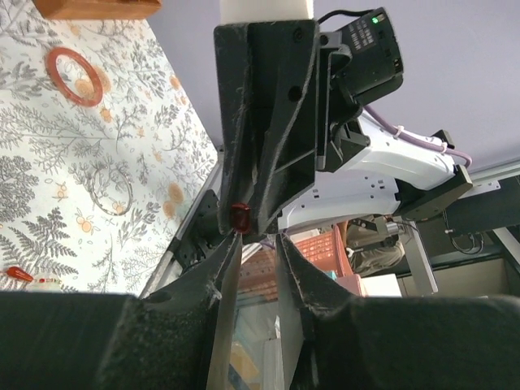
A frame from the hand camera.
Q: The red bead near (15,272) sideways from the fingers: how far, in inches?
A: left: 8.0 inches
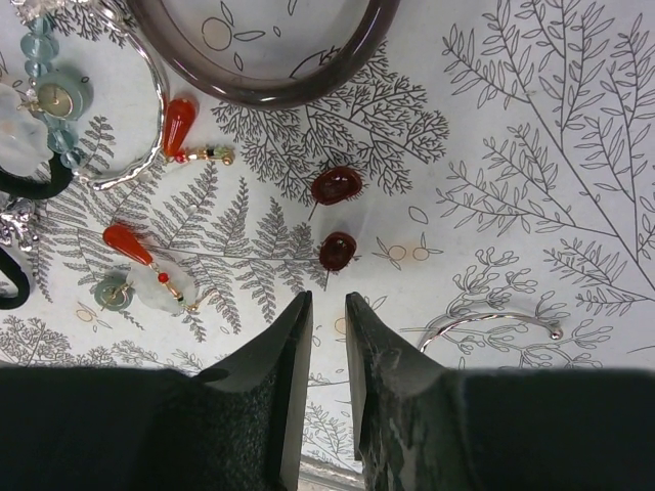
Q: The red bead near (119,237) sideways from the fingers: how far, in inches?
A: left: 3.2 inches
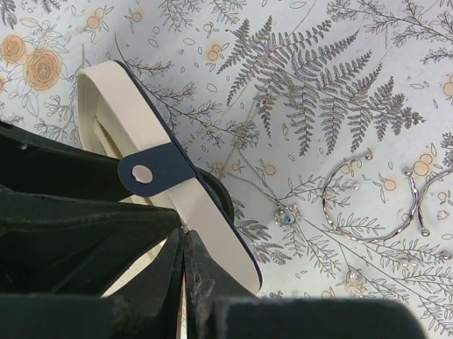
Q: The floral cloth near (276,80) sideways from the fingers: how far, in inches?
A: right: 2.8 inches
